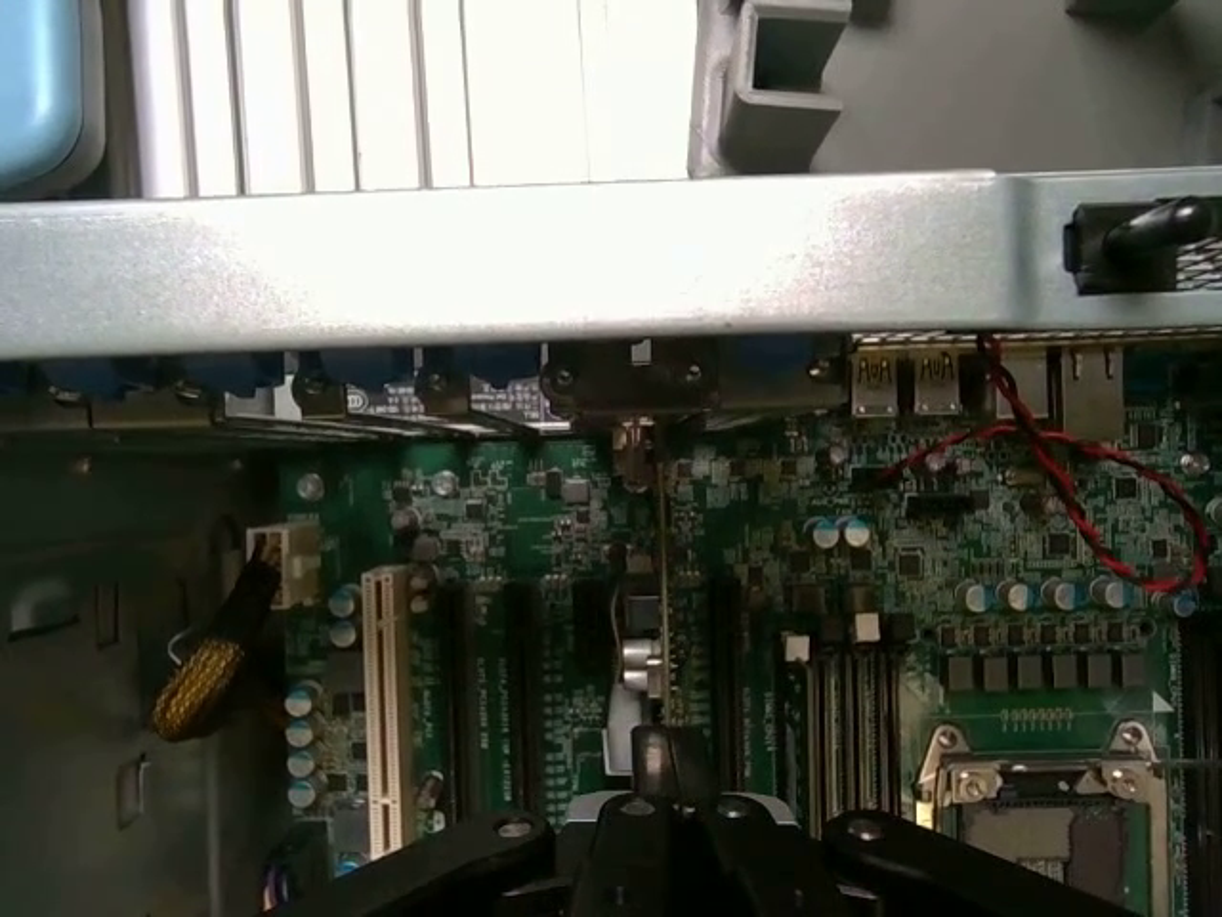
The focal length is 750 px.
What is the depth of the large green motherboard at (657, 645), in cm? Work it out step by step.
Real size ≈ 27.5 cm
Endpoints: (287, 626), (1181, 673)
Apparent size = √((1181 − 287)² + (673 − 626)²) = 895 px
Distance = focal length × real size / apparent size = 750 × 27.5 / 895 = 23.0 cm
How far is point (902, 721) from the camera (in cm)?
22.9
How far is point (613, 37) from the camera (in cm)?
25.1
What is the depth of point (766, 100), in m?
0.205
